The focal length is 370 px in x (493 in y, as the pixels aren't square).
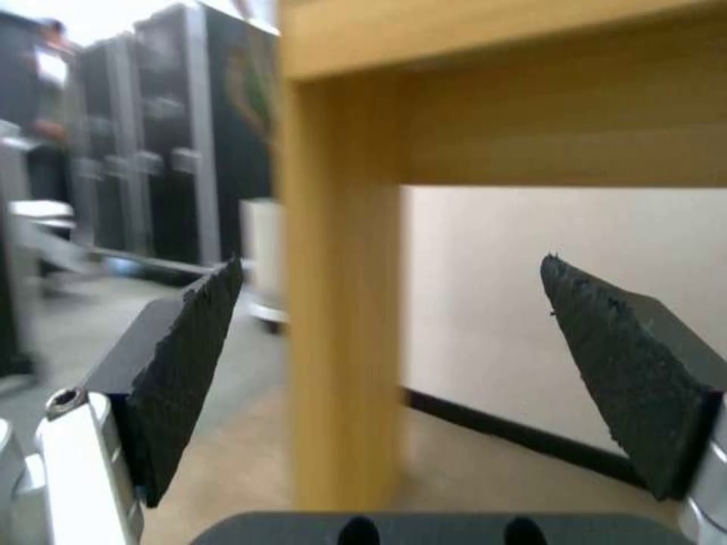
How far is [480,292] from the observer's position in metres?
1.073

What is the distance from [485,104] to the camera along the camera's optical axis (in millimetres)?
713

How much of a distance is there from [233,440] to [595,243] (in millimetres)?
1061

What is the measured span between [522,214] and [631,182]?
0.361 m

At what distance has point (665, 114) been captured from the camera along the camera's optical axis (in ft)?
1.910

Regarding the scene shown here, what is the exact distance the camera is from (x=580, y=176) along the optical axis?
666mm

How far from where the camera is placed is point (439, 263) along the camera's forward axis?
113.0 cm

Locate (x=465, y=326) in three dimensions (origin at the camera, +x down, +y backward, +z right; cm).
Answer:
(12.6, -111.1, 30.9)

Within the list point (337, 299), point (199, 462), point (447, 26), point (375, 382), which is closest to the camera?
point (447, 26)

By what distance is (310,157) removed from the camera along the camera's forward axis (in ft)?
1.809

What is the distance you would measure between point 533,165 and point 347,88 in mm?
371

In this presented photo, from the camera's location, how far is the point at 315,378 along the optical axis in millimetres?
603

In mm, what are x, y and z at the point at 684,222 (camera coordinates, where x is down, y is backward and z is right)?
(-81, -807, 714)

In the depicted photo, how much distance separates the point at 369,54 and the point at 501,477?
853mm

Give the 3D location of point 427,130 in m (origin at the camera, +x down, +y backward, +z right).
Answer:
(-0.225, -0.786, 0.138)

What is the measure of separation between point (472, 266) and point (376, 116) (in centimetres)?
51.9

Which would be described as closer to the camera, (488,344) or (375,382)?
(375,382)

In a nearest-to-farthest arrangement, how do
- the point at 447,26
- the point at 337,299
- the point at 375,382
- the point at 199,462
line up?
the point at 447,26
the point at 337,299
the point at 375,382
the point at 199,462

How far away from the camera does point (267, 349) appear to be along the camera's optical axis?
5.501 ft

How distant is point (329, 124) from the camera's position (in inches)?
22.97

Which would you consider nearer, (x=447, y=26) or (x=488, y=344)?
(x=447, y=26)

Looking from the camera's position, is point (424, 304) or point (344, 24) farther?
point (424, 304)

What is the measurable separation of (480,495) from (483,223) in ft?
1.760
